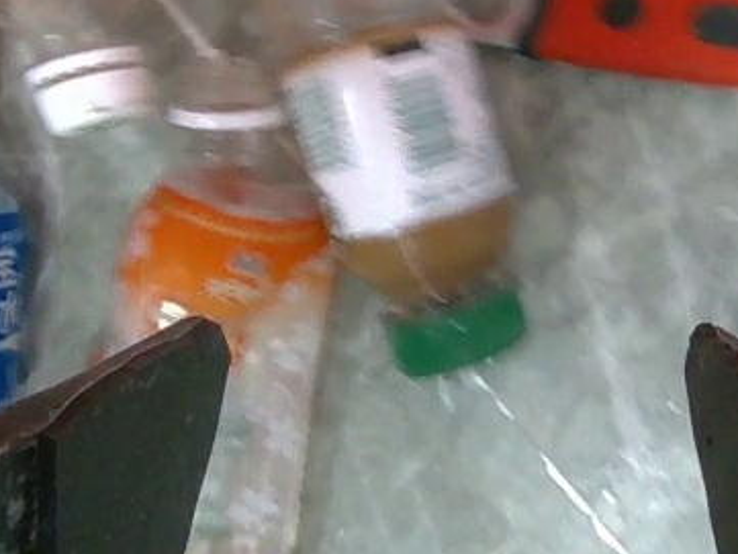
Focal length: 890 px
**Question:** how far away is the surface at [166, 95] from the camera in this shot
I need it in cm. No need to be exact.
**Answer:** approx. 29 cm

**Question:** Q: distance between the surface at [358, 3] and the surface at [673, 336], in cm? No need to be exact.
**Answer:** approx. 14 cm

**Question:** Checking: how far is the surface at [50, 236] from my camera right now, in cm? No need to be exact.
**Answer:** approx. 30 cm

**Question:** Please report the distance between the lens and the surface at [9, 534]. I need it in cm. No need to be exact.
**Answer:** approx. 9 cm

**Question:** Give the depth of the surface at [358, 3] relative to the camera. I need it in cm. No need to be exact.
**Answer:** approx. 23 cm

